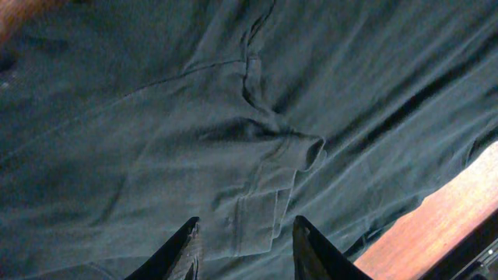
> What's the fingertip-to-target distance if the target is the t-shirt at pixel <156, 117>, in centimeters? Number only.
7.1
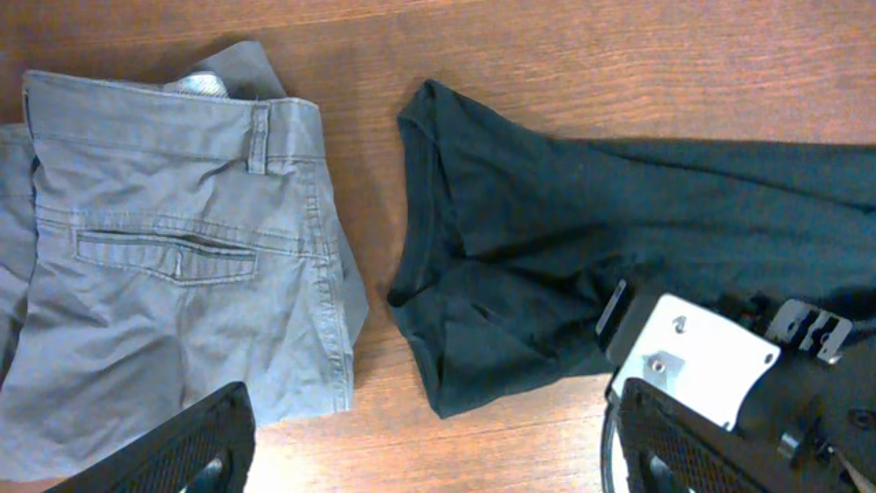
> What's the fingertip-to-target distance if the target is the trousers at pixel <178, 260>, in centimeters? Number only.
27.0
